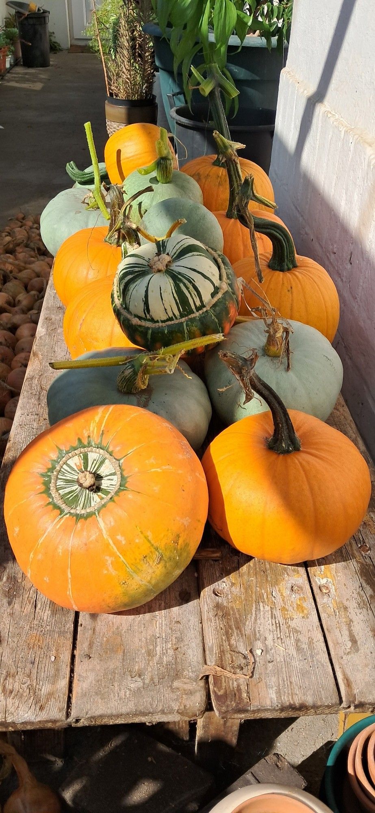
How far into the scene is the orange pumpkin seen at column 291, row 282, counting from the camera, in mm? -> Close to 1561 millimeters.
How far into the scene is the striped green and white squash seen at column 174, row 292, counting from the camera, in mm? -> Close to 1299 millimeters.
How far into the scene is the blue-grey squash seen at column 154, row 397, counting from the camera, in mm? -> Close to 1278 millimeters.
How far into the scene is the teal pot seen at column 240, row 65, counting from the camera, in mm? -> Close to 2992 millimeters.
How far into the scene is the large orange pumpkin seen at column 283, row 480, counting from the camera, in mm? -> Close to 1159 millimeters.
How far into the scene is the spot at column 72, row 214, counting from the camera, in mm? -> Close to 1938 millimeters.
